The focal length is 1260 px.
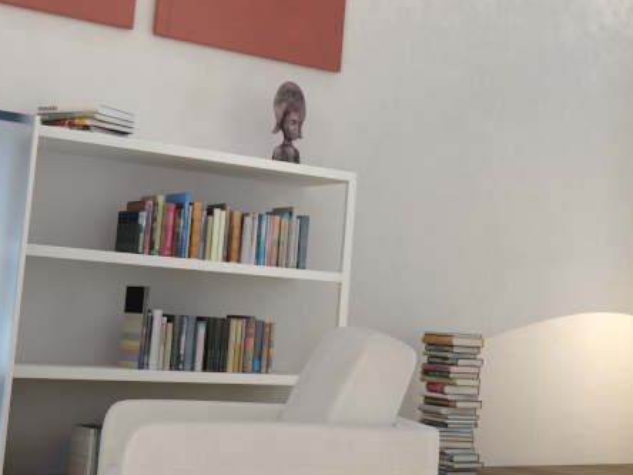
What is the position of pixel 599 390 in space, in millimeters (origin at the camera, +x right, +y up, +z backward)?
(1635, -883, -7262)

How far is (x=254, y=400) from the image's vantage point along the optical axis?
238 inches

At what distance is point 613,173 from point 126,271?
123 inches

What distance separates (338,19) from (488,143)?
1154 millimetres

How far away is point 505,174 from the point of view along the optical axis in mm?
6910

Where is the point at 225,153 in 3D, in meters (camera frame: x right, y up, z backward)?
(-0.38, 0.36, -5.46)

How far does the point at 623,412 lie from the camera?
7.37m

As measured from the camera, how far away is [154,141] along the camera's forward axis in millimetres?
5786

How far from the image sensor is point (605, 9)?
7361 millimetres

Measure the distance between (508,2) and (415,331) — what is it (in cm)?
192

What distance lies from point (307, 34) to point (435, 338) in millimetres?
1618

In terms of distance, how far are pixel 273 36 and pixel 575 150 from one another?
2.09 metres

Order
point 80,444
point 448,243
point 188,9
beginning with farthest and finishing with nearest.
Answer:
point 448,243
point 188,9
point 80,444

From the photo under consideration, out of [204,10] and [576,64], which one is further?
[576,64]

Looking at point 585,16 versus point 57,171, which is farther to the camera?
point 585,16

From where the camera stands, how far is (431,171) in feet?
21.8

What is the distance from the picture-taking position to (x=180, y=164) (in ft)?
18.5

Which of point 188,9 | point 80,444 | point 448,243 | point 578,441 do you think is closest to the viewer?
point 80,444

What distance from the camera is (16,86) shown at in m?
5.45

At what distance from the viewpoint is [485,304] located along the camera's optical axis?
6.81 m

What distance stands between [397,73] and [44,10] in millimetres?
1888

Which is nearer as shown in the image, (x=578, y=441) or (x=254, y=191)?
(x=254, y=191)

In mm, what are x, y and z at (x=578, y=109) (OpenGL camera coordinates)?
(1518, 743, -7219)
